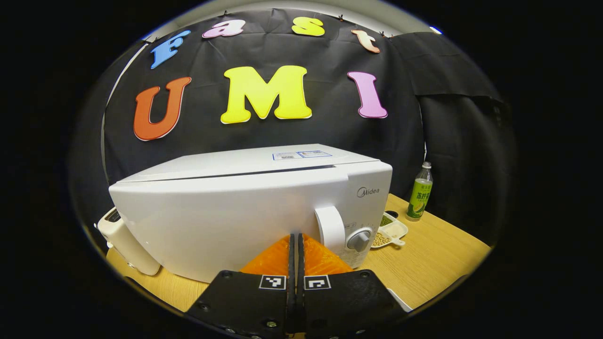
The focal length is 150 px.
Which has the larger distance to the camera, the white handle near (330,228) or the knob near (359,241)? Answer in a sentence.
Of the white handle near (330,228) and the knob near (359,241), the one farther from the camera is the knob.
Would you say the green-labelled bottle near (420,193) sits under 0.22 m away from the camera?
no
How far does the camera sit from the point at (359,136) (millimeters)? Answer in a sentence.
The estimated depth of the point at (359,136) from the camera is 618 mm.
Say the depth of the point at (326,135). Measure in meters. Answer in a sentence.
The estimated depth of the point at (326,135) from the camera is 0.588 m.
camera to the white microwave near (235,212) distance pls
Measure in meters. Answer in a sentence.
The range from the camera to the white microwave near (235,212) is 0.124 m.
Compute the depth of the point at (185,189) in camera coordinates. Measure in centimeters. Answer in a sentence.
The camera is separated from the point at (185,189) by 10.9 cm.
